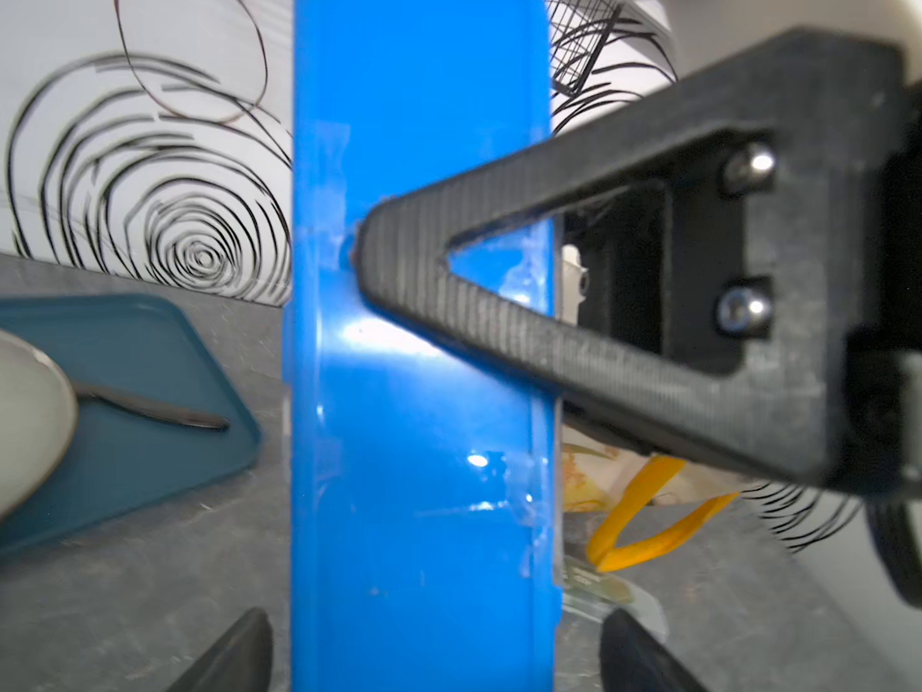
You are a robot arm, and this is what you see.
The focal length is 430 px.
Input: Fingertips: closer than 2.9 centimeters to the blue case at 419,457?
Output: Nope.
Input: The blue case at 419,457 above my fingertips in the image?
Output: Yep.
